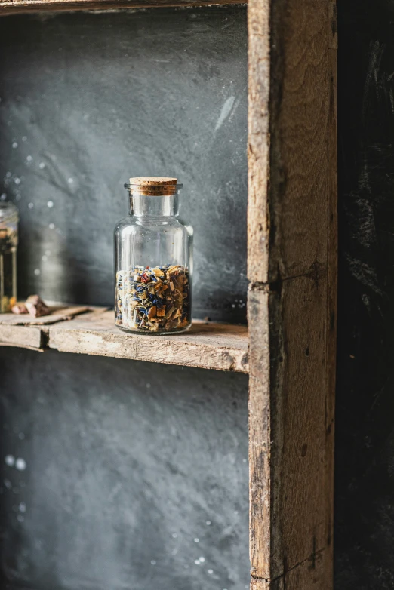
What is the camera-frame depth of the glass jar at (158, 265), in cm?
120.8
